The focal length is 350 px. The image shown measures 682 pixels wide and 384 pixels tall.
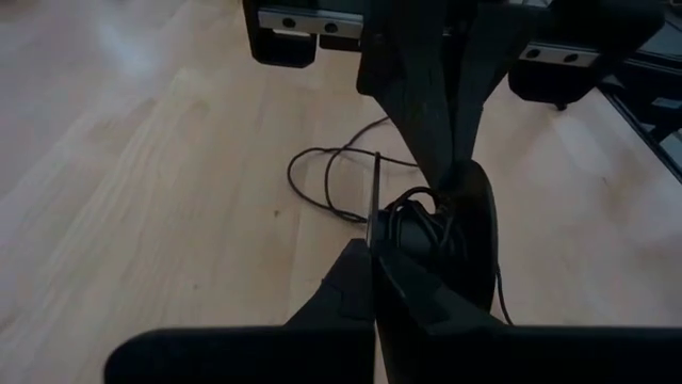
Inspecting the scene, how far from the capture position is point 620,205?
0.360m

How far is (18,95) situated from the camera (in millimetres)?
287

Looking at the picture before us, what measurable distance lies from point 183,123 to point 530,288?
1.046 feet

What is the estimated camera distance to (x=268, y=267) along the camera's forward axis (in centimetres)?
23.0

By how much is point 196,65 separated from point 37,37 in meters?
0.154

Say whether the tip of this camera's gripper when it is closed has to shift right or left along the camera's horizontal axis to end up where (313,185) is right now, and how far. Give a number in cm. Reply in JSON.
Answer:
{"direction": "left", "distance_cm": 3.4}

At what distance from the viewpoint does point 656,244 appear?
329mm

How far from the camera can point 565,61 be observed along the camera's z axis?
163 millimetres

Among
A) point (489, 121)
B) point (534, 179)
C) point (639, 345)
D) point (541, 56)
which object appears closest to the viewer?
point (639, 345)

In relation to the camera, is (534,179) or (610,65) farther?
(534,179)

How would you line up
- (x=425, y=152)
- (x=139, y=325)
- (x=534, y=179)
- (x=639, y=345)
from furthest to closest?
(x=534, y=179) > (x=139, y=325) > (x=425, y=152) > (x=639, y=345)

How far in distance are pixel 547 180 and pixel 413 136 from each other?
289 millimetres

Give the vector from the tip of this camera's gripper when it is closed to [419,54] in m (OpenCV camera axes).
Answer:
(0.020, -0.075, 0.028)

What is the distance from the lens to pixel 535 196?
338mm

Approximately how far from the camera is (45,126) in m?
0.272

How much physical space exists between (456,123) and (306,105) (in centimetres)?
25.0

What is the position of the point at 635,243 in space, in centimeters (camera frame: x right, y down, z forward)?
(27.7, 4.6, 32.3)

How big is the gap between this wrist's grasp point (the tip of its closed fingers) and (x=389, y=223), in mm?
23

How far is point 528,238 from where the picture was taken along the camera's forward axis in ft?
0.971

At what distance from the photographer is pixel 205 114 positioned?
12.60 inches

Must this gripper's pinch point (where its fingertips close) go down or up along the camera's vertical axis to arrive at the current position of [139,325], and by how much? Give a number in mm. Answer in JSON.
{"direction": "down", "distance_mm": 54}

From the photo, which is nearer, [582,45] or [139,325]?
[582,45]

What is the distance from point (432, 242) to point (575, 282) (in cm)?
21.6

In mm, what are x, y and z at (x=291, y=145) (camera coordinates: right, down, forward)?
(-47, -45, 315)

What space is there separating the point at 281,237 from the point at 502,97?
0.381m

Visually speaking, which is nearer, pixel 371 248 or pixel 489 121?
pixel 371 248

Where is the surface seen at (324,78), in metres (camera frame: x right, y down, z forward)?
(-0.022, -0.138, 0.408)
